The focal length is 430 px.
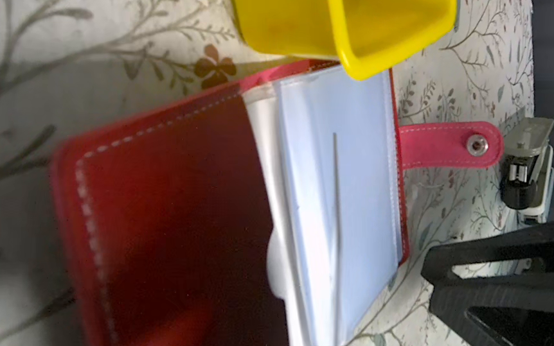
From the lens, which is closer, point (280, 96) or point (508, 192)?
point (280, 96)

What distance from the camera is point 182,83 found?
117 mm

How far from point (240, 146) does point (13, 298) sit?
0.183ft

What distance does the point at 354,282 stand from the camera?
174mm

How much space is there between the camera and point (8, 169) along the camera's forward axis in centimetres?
8.9

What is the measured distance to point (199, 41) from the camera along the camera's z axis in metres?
0.121

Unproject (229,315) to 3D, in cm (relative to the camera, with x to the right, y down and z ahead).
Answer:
(-1.1, 3.3, 11.5)

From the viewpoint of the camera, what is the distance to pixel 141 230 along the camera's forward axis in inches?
3.51

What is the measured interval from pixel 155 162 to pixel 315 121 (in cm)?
6.9

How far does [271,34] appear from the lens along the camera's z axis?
0.119m

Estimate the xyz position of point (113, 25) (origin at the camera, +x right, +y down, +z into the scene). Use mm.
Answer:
(-37, -32, 102)

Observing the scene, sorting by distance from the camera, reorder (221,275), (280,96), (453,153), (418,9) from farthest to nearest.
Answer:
(453,153)
(418,9)
(280,96)
(221,275)

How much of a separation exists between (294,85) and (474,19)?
25.4cm

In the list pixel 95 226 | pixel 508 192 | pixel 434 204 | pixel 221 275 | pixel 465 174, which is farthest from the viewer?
pixel 508 192

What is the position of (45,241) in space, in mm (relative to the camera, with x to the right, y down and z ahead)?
(-46, 12, 96)

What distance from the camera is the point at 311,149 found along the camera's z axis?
0.147 m

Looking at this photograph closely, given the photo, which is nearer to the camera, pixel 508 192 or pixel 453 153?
pixel 453 153

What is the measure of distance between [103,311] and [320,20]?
0.072 meters

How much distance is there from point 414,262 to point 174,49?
0.185 metres

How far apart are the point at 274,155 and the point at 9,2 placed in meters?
0.073

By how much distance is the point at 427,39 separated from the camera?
14.4 centimetres

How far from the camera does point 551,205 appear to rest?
23.92 inches

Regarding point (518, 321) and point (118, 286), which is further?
point (518, 321)
